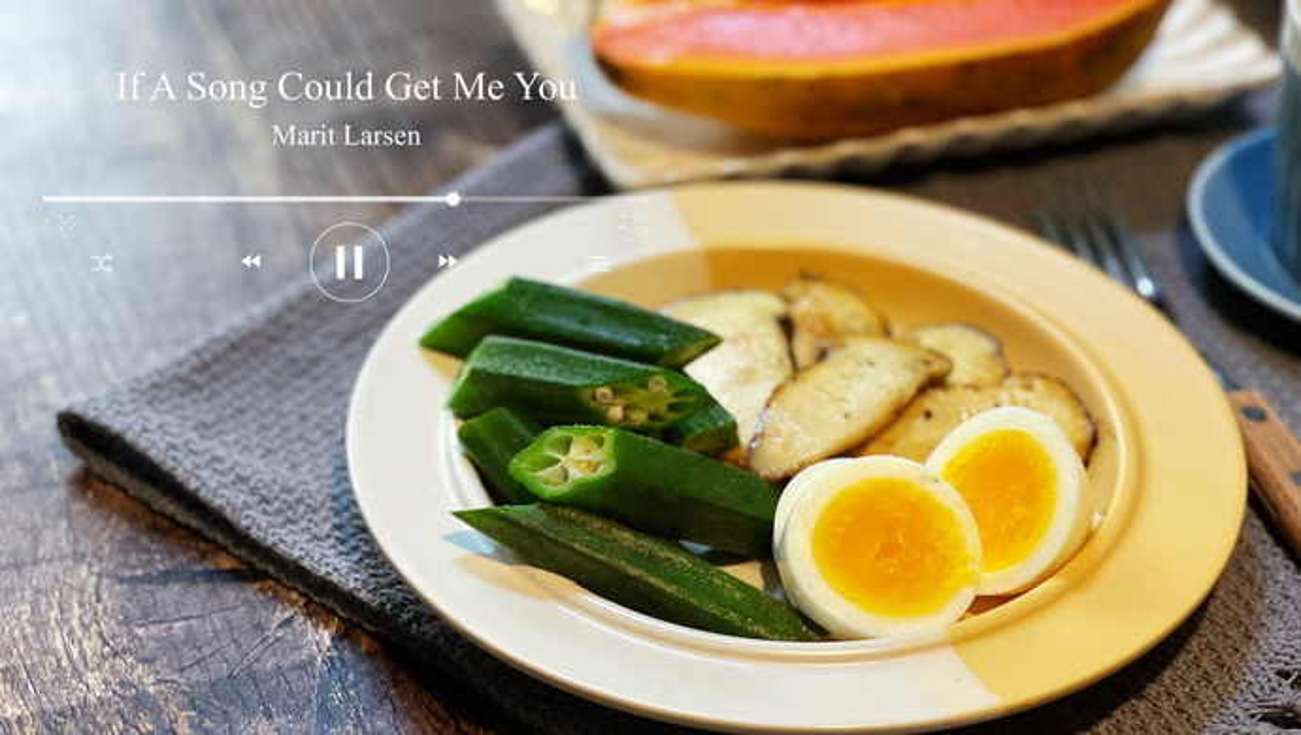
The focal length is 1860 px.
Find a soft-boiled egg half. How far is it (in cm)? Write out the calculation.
Pixel: (875, 547)
Opposite edges: (775, 519), (979, 575)
Apparent size = √((979 - 775)² + (575 - 519)²) = 212 px
True size ≈ 5.0 cm
Distance from the camera = focal length × true size / apparent size = 1860 × 5.0 / 212 = 43.9 cm
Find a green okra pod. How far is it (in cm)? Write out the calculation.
Pixel: (638, 571)
Opposite edges: (453, 511), (819, 636)
Apparent size = √((819 - 453)² + (636 - 511)²) = 387 px
True size ≈ 9.2 cm
Distance from the camera = focal length × true size / apparent size = 1860 × 9.2 / 387 = 44.2 cm
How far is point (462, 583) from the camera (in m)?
0.435
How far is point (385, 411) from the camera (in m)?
0.484
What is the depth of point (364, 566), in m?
0.475
